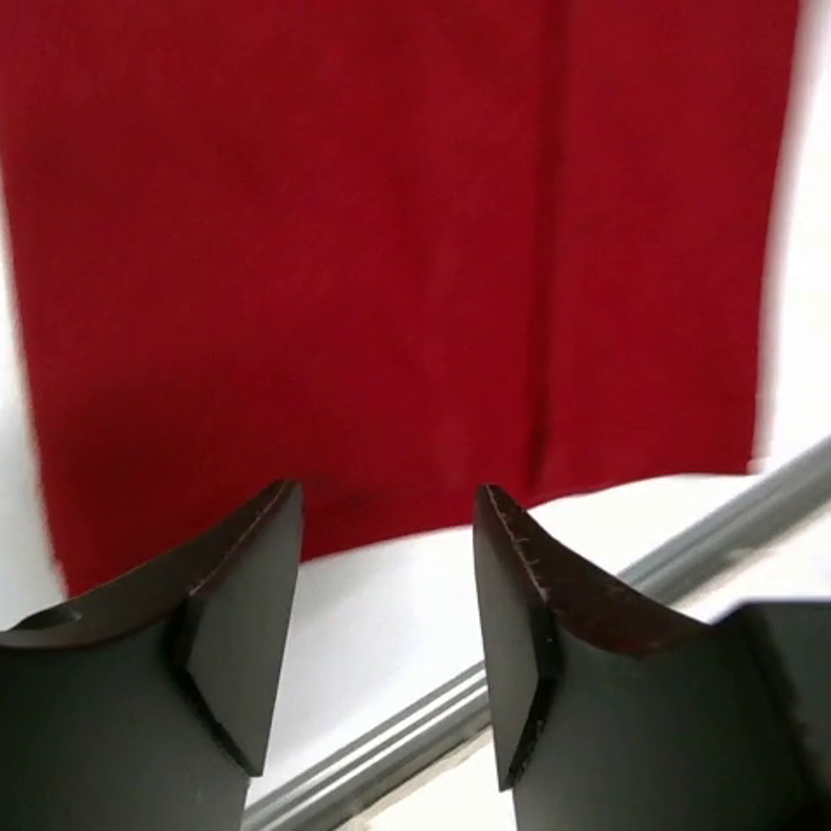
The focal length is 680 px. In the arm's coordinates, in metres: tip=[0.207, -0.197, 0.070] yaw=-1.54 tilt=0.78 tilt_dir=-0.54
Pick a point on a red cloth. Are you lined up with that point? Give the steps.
Red cloth: at (393, 255)
Where the gripper would land if it went straight down: (298, 434)
Error right in the picture ≈ 0.031 m
Error up in the picture ≈ 0.051 m
Picture right, in the arm's axes = (cos(yaw), sin(yaw)) = (cos(-1.54), sin(-1.54)) = (0.031, -1.000)
Picture up, in the arm's axes = (-sin(yaw), cos(yaw)) = (1.000, 0.031)
Move = error right · picture right + error up · picture up = 0.031 · (0.031, -1.000) + 0.051 · (1.000, 0.031) = (0.052, -0.029) m
Goal = tip + move = (0.207, -0.197) + (0.052, -0.029) = (0.259, -0.226) m
Length of the move = √(0.052² + (-0.029)²) = 0.060 m
Lined up (within 0.02 m)? 0.060 ≥ 0.02, so no
